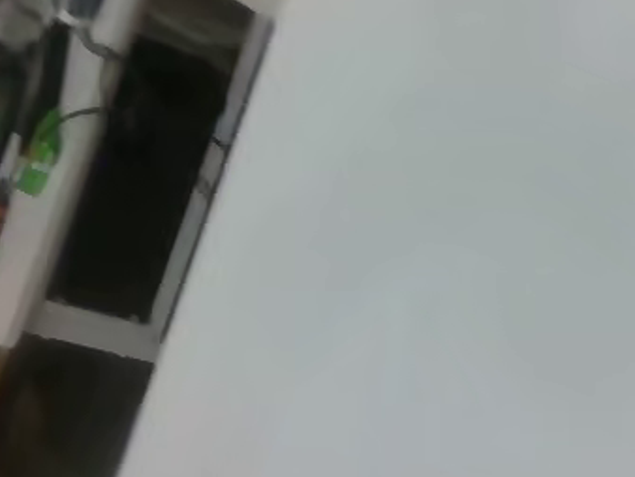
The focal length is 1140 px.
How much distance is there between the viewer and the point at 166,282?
63.33 inches

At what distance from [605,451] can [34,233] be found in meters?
1.266

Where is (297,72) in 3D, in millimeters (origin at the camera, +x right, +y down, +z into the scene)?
(-10, -86, 597)

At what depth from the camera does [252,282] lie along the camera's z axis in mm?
574

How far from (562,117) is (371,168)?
12.4 centimetres

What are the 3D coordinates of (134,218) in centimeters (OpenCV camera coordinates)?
(-24.8, -2.7, 157.2)

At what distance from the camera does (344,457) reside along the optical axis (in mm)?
454

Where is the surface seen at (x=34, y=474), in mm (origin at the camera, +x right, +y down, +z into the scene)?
(-422, 355, 1746)

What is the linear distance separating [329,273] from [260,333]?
6.2cm

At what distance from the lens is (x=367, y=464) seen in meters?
0.438

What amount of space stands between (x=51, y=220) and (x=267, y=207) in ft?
3.127

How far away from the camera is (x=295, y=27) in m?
0.616

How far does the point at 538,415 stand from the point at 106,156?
1230 millimetres

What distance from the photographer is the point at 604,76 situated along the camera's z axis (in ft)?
1.256

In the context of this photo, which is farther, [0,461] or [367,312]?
[0,461]

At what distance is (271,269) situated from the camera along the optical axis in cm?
56.0

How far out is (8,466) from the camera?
5.664 ft

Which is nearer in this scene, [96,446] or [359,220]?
[359,220]

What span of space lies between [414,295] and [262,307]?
13.0 centimetres

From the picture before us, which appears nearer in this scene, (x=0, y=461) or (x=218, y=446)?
(x=218, y=446)

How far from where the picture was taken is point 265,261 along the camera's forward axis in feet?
1.864
